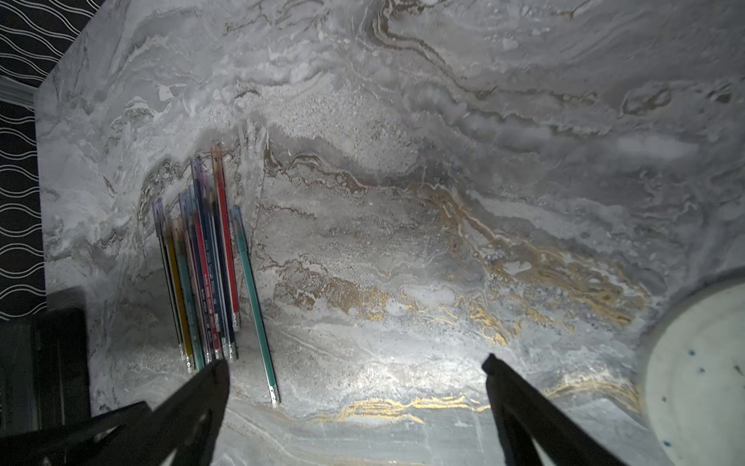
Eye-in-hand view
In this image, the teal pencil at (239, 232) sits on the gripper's left.
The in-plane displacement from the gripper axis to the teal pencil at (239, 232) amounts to 5.3 inches left and 1.7 inches down.
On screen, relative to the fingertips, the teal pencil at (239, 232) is higher.
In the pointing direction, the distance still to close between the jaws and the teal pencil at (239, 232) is 7.5 inches.
